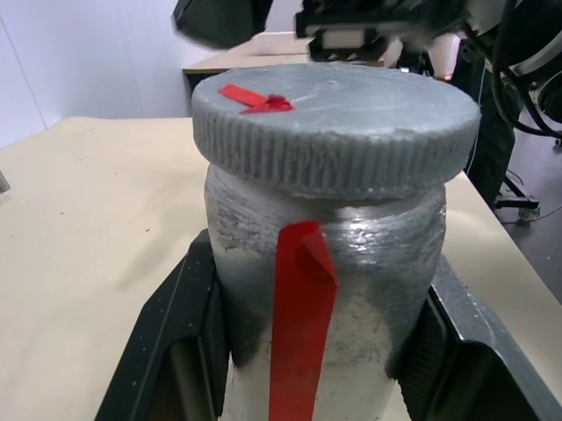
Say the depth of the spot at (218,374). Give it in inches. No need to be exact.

3 inches

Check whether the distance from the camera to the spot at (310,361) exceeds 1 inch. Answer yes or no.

yes

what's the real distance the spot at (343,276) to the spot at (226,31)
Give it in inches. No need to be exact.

5 inches

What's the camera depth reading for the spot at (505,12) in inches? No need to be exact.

9 inches

